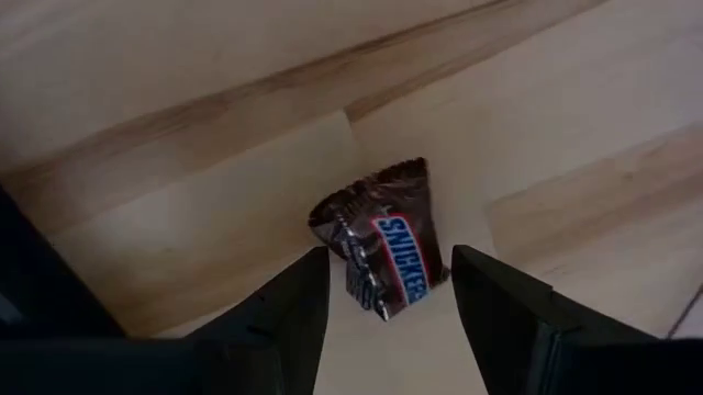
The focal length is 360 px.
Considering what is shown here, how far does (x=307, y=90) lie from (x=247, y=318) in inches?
2.53

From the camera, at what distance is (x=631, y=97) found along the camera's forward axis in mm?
108

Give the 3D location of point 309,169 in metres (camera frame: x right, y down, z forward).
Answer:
(-0.014, -0.010, 0.109)

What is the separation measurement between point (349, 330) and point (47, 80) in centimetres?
12.0

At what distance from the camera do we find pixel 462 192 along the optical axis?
115 millimetres

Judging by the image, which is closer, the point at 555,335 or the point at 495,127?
the point at 555,335

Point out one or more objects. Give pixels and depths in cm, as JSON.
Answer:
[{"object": "small brown wrapped candy", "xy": [378, 251], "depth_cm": 9.8}]

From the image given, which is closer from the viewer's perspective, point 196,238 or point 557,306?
point 557,306

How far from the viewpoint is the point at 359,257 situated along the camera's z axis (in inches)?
3.86

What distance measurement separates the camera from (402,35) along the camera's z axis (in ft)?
0.319

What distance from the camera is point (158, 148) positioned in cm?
10.4

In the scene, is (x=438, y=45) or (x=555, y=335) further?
(x=438, y=45)

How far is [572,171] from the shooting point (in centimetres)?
11.5

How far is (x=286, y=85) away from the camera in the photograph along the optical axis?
3.93 inches

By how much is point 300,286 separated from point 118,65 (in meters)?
0.078

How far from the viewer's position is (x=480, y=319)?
0.086 meters

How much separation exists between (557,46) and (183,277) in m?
0.136

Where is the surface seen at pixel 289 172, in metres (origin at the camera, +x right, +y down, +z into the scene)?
(-0.020, -0.009, 0.109)
